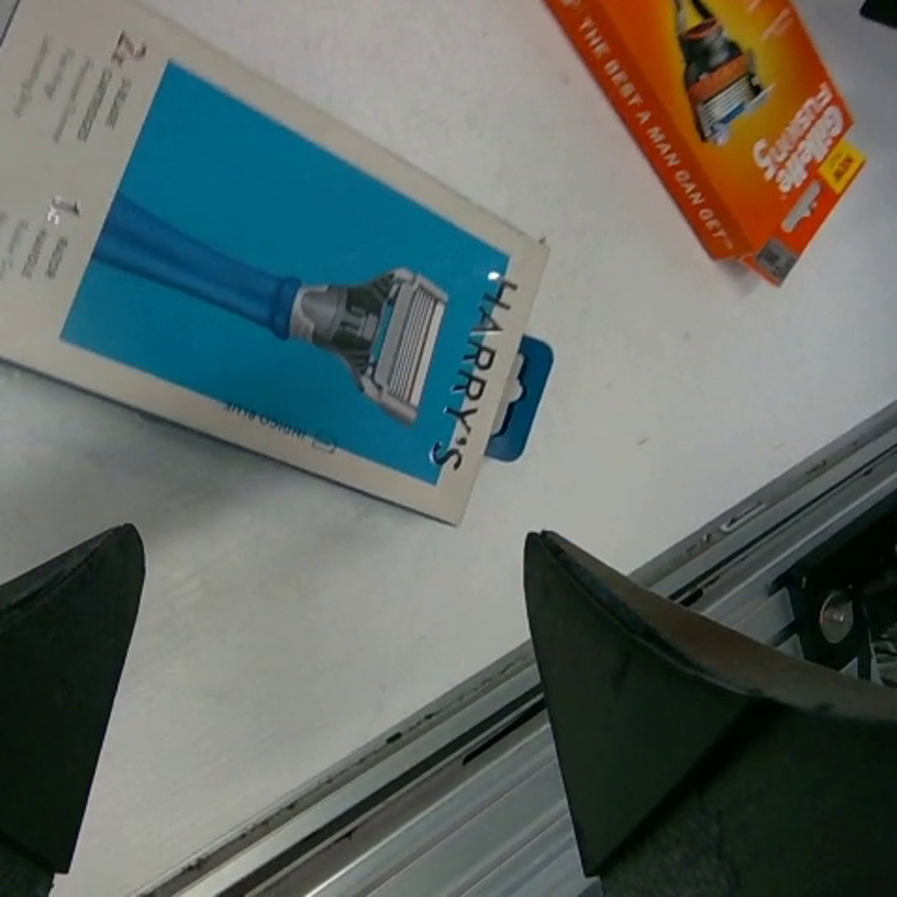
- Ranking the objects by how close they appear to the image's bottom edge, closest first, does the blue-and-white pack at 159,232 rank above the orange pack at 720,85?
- Yes.
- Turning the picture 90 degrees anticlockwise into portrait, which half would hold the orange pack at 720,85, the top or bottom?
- Top.
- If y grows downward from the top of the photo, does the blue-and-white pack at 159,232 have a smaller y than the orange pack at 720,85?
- No.
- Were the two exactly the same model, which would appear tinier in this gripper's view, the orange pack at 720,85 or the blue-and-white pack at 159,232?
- The orange pack.
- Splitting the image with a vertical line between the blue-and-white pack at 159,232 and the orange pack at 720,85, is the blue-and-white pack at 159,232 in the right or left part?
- Left.
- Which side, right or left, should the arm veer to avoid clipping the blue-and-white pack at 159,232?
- Right.
